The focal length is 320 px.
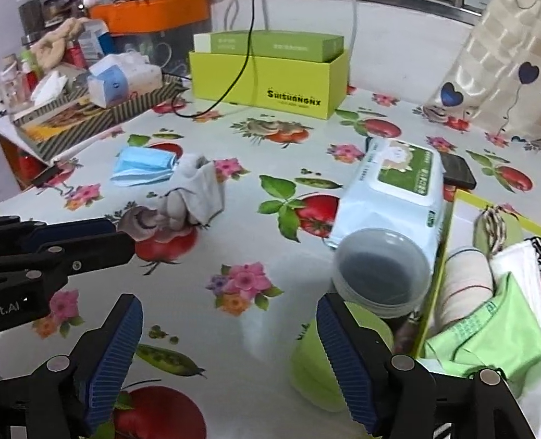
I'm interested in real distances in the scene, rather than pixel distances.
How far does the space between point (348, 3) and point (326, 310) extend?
2.046ft

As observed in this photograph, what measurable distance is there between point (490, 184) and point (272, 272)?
13.96 inches

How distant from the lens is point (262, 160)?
0.41m

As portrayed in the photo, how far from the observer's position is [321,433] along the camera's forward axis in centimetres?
17.3

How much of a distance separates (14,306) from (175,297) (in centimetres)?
16.8

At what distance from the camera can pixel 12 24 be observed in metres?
0.65

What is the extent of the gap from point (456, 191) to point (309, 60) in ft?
0.96

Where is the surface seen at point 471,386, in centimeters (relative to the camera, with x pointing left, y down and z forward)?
(-5.9, 4.7, 6.9)

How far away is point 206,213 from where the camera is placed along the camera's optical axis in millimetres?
309

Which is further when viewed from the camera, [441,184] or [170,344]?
[441,184]

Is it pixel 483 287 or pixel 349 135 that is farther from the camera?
pixel 349 135

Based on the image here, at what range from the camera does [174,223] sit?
1.005 feet

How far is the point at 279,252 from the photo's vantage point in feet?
0.96

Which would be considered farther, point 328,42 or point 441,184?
point 328,42

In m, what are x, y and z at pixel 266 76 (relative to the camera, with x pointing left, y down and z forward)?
(0.002, -0.238, 0.497)

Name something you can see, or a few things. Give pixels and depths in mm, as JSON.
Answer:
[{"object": "white roll", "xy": [466, 283], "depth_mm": 203}, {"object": "dark phone", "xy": [458, 168], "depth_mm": 392}, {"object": "green cloth", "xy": [489, 330], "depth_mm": 173}]

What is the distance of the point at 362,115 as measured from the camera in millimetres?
525

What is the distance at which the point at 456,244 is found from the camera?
0.966 feet
